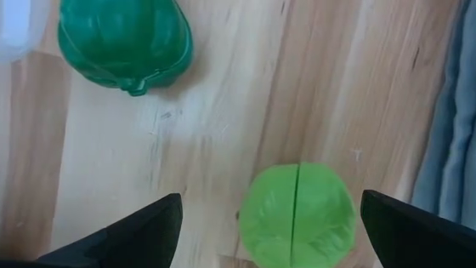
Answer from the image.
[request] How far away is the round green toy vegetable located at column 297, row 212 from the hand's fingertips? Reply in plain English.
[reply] The straight-line distance between the gripper tips and the round green toy vegetable located at column 297, row 212 is 1.1cm.
